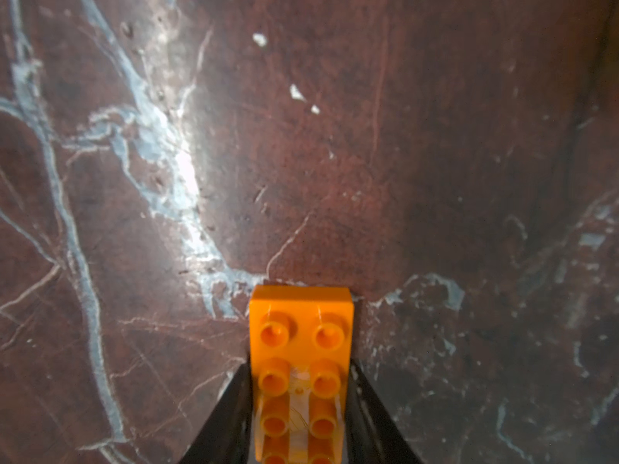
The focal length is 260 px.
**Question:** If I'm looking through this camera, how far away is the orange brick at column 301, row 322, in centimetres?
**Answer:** 8.0 centimetres

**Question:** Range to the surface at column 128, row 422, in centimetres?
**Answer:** 10.4 centimetres

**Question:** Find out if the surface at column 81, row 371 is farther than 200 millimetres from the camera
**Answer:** no

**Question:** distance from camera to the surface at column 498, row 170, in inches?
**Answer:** 3.1 inches

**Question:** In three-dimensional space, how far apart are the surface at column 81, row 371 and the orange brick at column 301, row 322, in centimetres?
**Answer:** 9.0 centimetres

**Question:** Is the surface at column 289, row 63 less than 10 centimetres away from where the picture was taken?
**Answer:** yes

